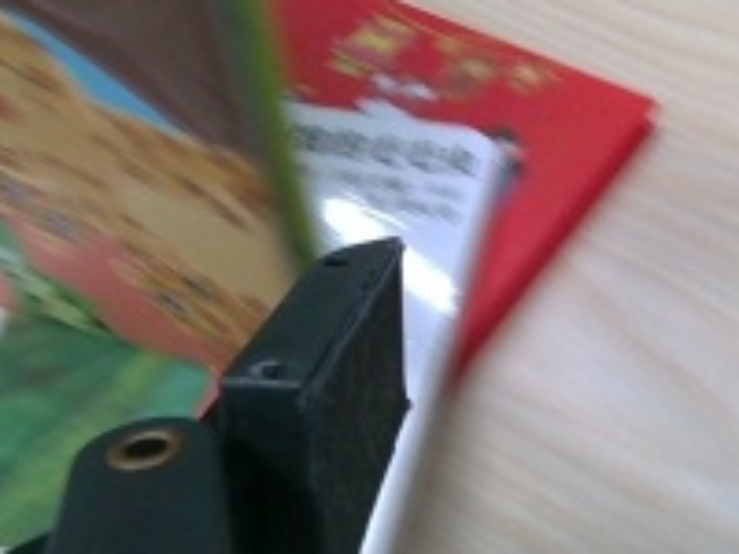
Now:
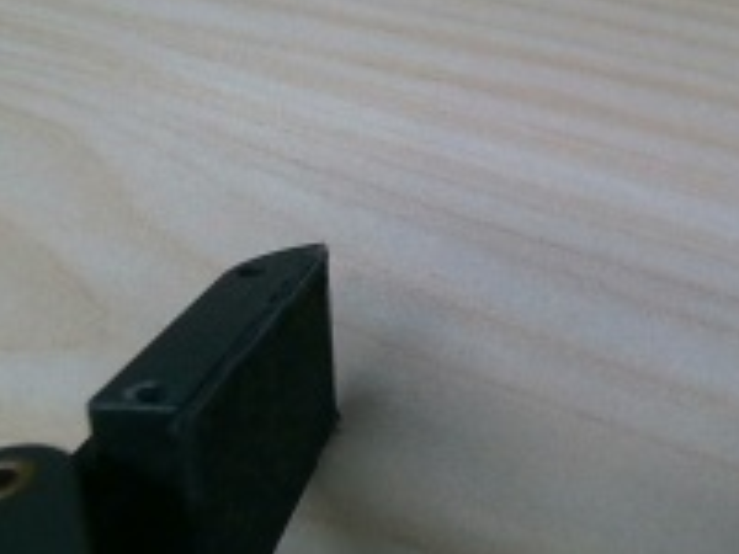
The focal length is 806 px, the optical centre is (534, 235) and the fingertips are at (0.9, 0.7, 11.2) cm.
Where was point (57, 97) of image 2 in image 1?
[706, 284]
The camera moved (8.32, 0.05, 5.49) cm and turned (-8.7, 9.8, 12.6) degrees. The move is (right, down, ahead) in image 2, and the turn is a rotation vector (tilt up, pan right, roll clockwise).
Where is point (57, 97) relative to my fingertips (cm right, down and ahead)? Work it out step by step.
Same point in image 1: (706, 284)
Lens distortion: small
Without the rotation = (706, 284) rotated by (8.7, -9.8, -12.6) degrees = (560, 139)
Disparity in x = 560 - 57 = 503 px
Pixels from centre = 560 - 534 = 26 px
Depth = (focal length · move right - pixels from centre · move ahead) / disparity = (806 · 8.32 - 26 · 5.49) / 503 = (6705.92 - 142.74) / 503 = 6563.18 / 503 = 13.0 cm
Right of the camera = (x - centre x) · depth / focal length = (57 - 534) · 13.0 / 806 = -7.7 cm
Down from the camera = (y - centre y) · depth / focal length = (97 - 235) · 13.0 / 806 = -2.2 cm
From the fingertips = (right, down, depth) - fingertips = (-7.7, -2.2, 13.0) - (0.9, 0.7, 11.2) = (-8.6, -2.9, 1.8) cm
Between the fingers? no
